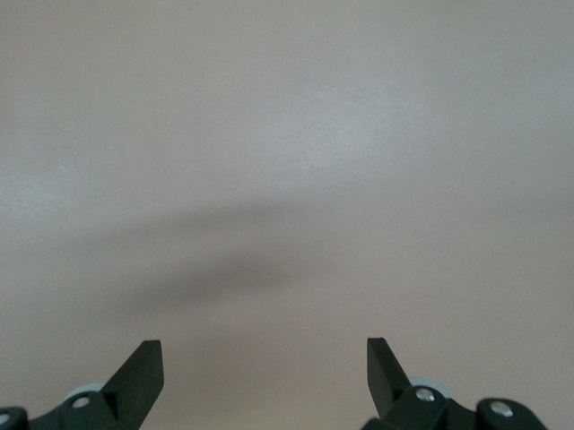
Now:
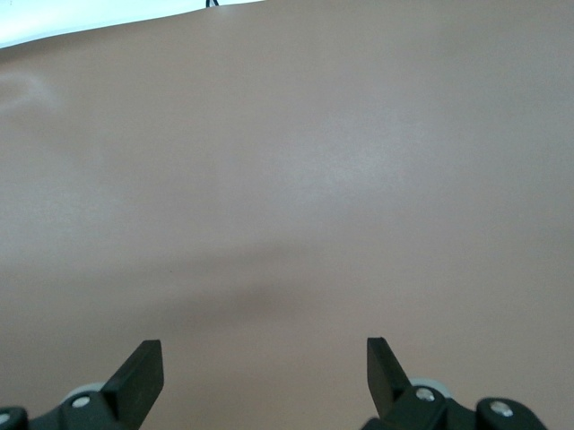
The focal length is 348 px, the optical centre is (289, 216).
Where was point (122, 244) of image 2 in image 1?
[60, 246]
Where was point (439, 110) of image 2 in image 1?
[432, 81]
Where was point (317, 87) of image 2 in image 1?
[287, 53]
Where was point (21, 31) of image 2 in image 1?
out of view
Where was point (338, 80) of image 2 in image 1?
[313, 44]
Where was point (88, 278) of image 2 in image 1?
[22, 287]
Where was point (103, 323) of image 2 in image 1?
[45, 338]
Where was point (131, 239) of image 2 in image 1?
[71, 241]
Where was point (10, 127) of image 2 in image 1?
out of view
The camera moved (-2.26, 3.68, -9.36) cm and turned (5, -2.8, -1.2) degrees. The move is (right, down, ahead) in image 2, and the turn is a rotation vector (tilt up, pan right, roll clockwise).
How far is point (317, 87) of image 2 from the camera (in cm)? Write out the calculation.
In image 1: (287, 53)
Lens distortion: small
With the camera's turn undone = (287, 53) rotated by (-5, 2.8, 1.2) degrees = (307, 89)
Shift in x = 307 - 317 = -10 px
Pixels from centre = 307 - 289 = 18 px
Depth = (focal length * move right - pixels from centre * move ahead) / shift = (348 * (-2.26) - 18 * (-9.36)) / (-10) = (-786.48 - (-168.48)) / (-10) = -618 / (-10) = 61.8 cm
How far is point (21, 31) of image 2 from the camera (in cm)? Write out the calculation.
In image 1: out of view, so can't triangulate
Depth by eye: about 63.4 cm
